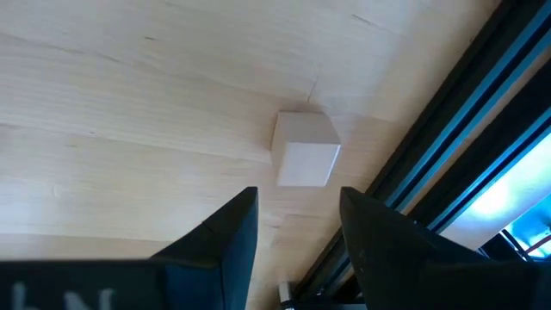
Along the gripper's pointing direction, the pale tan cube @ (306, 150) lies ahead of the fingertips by 35 millimeters.
